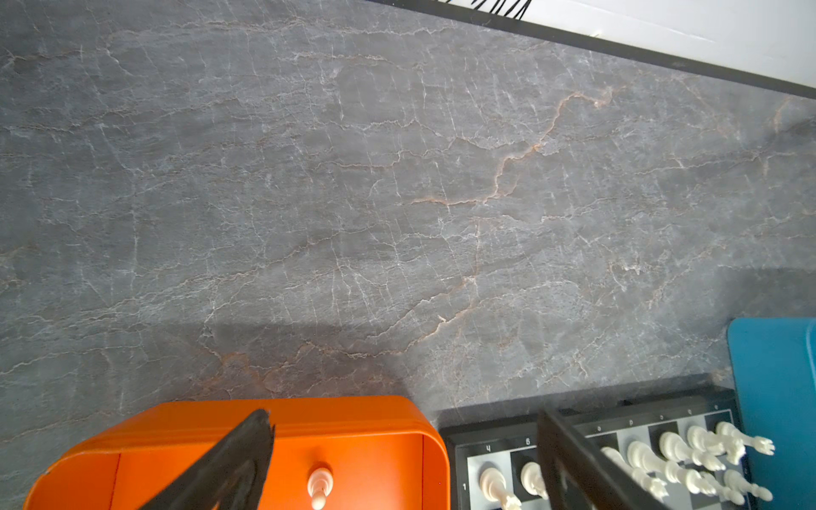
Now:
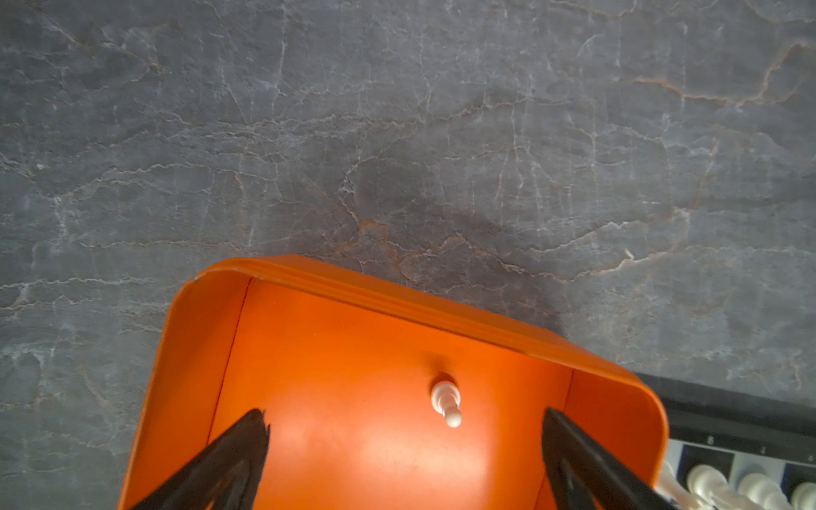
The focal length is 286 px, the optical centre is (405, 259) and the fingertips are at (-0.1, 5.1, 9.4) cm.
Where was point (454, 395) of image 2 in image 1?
[324, 478]
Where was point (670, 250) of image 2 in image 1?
[469, 307]
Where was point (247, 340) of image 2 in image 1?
[125, 497]
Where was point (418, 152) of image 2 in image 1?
[263, 290]
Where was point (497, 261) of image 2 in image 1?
[344, 353]
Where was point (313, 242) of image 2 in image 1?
[182, 386]
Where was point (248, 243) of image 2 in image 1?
[120, 406]
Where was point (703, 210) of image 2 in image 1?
[483, 273]
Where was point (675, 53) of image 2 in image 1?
[434, 180]
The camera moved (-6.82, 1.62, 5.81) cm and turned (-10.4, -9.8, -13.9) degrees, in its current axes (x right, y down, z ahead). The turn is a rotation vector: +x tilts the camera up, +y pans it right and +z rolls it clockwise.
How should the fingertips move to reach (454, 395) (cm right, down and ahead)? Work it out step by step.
Same point in image 1: (324, 478)
Lens distortion: small
With the camera's turn undone = (324, 478) rotated by (10.4, 9.8, 13.9) degrees = (343, 382)
Parallax in x = 343 − 454 = -111 px
Pixels from centre = 343 − 405 = -62 px
Depth = (focal length × move right − pixels from centre × move ahead) / parallax = (286 × (-6.82) − (-62) × 5.81) / (-111) = (-1950.52 − (-360.22)) / (-111) = -1590.3 / (-111) = 14.3 cm
Right of the camera ≈ 2.4 cm
Down from the camera ≈ 6.4 cm
From the fingertips = (right, down, depth) − fingertips = (2.4, 6.4, 14.3) − (-0.1, 5.1, 9.4) = (2.5, 1.3, 4.9) cm
Between the fingers? no
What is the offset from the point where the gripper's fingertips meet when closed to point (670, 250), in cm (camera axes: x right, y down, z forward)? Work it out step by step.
Same point in image 1: (469, 307)
Lens distortion: small
With the camera's turn undone = (469, 307) rotated by (10.4, 9.8, 13.9) degrees = (513, 277)
Parallax in x = 513 − 670 = -157 px
Pixels from centre = 513 − 405 = 108 px
Depth = (focal length × move right − pixels from centre × move ahead) / parallax = (286 × (-6.82) − 108 × 5.81) / (-157) = (-1950.52 − 627.48) / (-157) = -2578 / (-157) = 16.4 cm
Right of the camera = (x − centre x) × depth / focal length = (670 − 405) × 16.4 / 286 = 15.2 cm
Down from the camera = (y − centre y) × depth / focal length = (250 − 259) × 16.4 / 286 = -0.5 cm
From the fingertips = (right, down, depth) − fingertips = (15.2, -0.5, 16.4) − (-0.1, 5.1, 9.4) = (15.3, -5.6, 7.0) cm
Between the fingers? no
